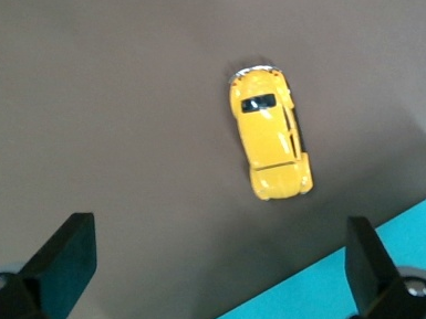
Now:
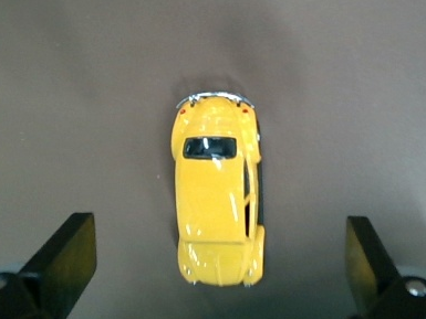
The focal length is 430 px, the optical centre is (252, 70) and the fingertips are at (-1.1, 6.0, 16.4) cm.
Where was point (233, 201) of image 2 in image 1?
[282, 137]
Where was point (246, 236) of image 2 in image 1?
[295, 158]
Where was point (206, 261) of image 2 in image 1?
[272, 184]
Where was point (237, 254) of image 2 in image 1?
[292, 172]
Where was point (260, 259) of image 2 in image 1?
[309, 175]
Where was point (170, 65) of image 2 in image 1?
[217, 55]
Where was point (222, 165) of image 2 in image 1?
[268, 112]
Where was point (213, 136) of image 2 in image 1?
[258, 95]
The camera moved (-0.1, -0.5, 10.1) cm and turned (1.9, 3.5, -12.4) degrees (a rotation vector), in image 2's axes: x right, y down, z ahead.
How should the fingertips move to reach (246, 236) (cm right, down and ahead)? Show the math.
In image 1: (295, 158)
Lens distortion: small
With the camera's turn undone = (295, 158) rotated by (-1.9, -3.5, 12.4) degrees = (248, 177)
Parallax in y = 177 − 236 = -59 px
Pixels from centre = 177 − 70 = 107 px
Depth = (focal length × move down − pixels from centre × move ahead) ÷ parallax = (430 × (-0.5) − 107 × 10.1) ÷ (-59) = (-215 − 1080.7) ÷ (-59) = -1295.7 ÷ (-59) = 22.0 cm
Right of the camera = (x − centre x) × depth ÷ focal length = (246 − 252) × 22.0 ÷ 430 = -0.3 cm
Down from the camera = (y − centre y) × depth ÷ focal length = (236 − 70) × 22.0 ÷ 430 = 8.5 cm
Offset = (right, down, depth) − fingertips = (-0.3, 8.5, 22.0) − (-1.1, 6.0, 16.4) = (0.8, 2.5, 5.6) cm
Would the fingertips close on that exact spot? no
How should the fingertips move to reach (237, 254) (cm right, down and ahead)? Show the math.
In image 1: (292, 172)
Lens distortion: small
With the camera's turn undone = (292, 172) rotated by (-1.9, -3.5, 12.4) degrees = (242, 190)
Parallax in y = 190 − 254 = -64 px
Pixels from centre = 190 − 70 = 120 px
Depth = (focal length × move down − pixels from centre × move ahead) ÷ parallax = (430 × (-0.5) − 120 × 10.1) ÷ (-64) = (-215 − 1212) ÷ (-64) = -1427 ÷ (-64) = 22.3 cm
Right of the camera = (x − centre x) × depth ÷ focal length = (237 − 252) × 22.3 ÷ 430 = -0.8 cm
Down from the camera = (y − centre y) × depth ÷ focal length = (254 − 70) × 22.3 ÷ 430 = 9.5 cm
Offset = (right, down, depth) − fingertips = (-0.8, 9.5, 22.3) − (-1.1, 6.0, 16.4) = (0.3, 3.5, 5.9) cm
Would the fingertips close on that exact spot? no
